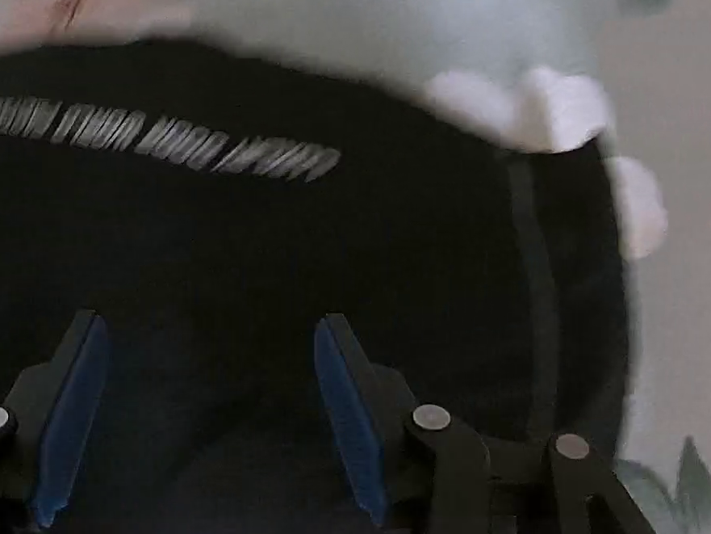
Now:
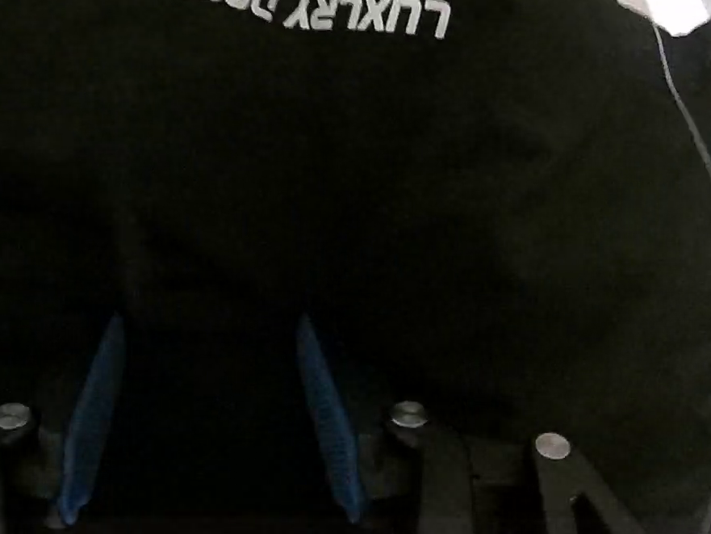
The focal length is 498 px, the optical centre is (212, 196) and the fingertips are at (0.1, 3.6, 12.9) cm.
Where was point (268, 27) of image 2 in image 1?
[195, 174]
